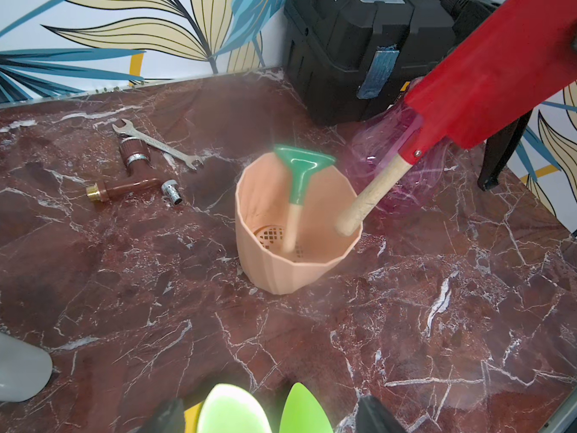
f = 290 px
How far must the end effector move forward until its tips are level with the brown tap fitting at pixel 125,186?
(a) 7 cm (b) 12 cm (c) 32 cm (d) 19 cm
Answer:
c
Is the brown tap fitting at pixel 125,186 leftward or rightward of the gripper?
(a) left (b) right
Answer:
a
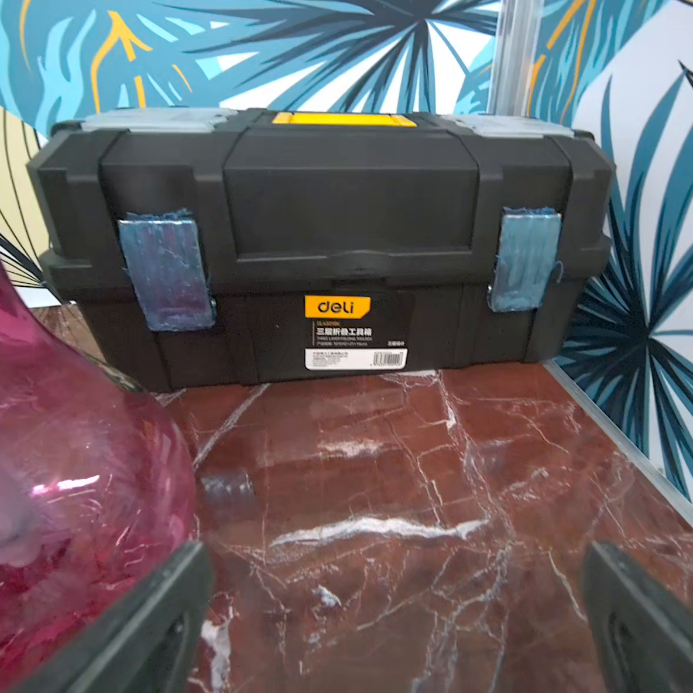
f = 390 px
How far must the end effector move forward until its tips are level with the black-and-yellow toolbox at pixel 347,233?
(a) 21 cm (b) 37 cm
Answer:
a
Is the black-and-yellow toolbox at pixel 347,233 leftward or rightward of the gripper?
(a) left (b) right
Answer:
a
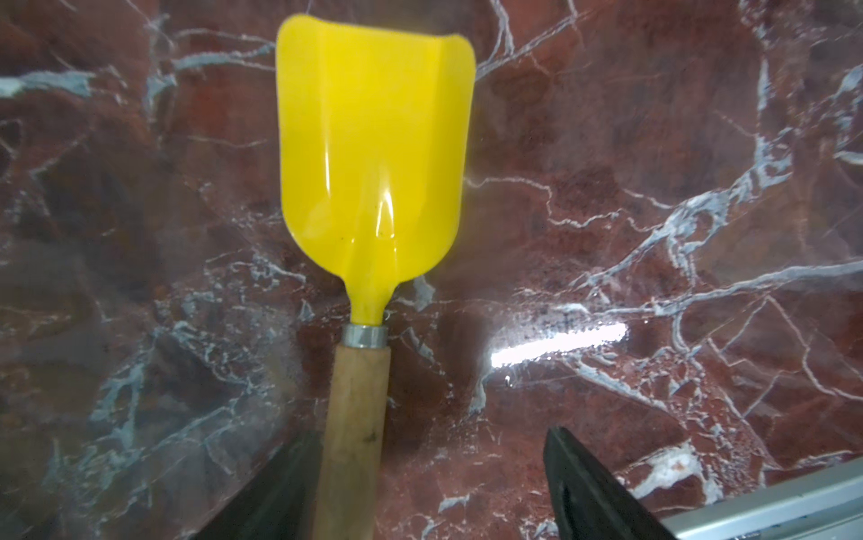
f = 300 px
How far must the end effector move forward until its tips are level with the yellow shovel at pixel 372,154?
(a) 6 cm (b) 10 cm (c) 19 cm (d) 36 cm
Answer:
a
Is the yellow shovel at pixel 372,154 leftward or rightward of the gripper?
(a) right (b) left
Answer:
b
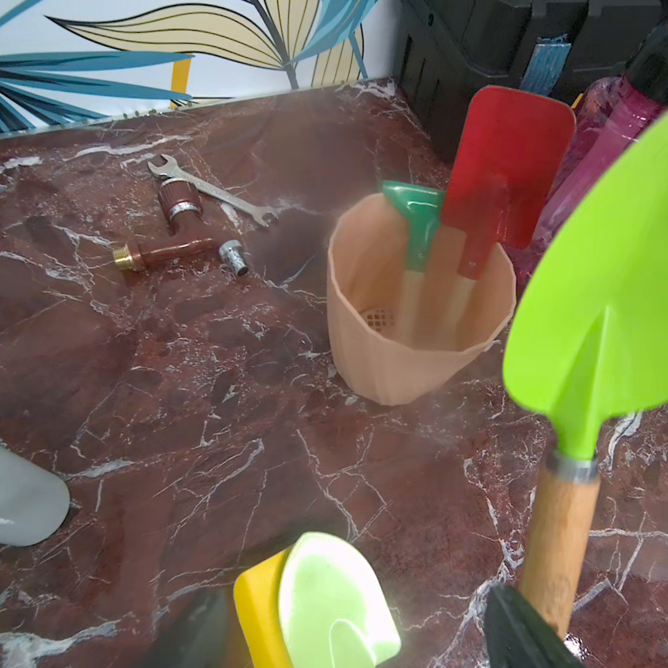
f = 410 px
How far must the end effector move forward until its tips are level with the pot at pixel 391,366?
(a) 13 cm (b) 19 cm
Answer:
b
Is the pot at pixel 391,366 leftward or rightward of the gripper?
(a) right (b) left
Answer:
a
